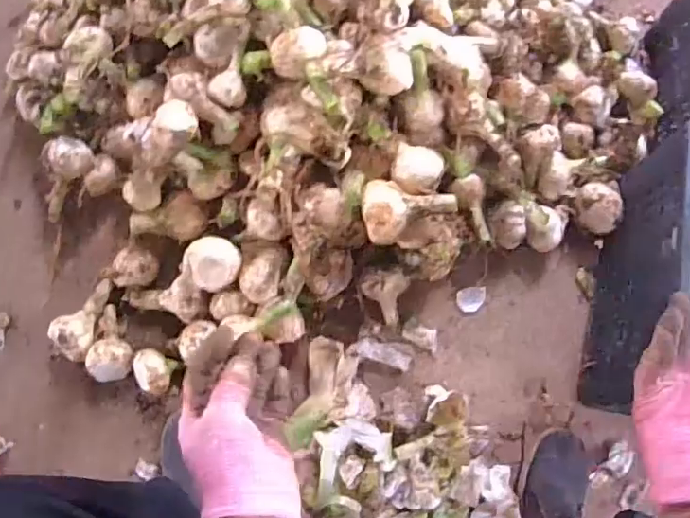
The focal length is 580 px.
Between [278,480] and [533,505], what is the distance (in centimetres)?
38.2

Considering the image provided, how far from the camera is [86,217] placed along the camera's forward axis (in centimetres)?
72.4

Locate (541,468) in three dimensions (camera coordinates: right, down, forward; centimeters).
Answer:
(22.5, 23.5, 60.6)

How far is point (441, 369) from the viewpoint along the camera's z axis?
26.56 inches

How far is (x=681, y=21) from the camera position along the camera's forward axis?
2.244 ft

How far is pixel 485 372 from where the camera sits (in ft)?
2.193

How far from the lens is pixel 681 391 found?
0.384 metres

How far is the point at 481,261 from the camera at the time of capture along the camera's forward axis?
0.684 m

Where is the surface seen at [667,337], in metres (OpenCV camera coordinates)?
(0.232, 0.051, 0.371)

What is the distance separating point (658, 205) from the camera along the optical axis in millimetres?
569

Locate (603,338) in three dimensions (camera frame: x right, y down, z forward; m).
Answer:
(0.318, 0.092, 0.660)

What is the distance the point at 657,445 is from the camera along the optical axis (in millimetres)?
352

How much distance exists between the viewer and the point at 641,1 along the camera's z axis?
2.709ft
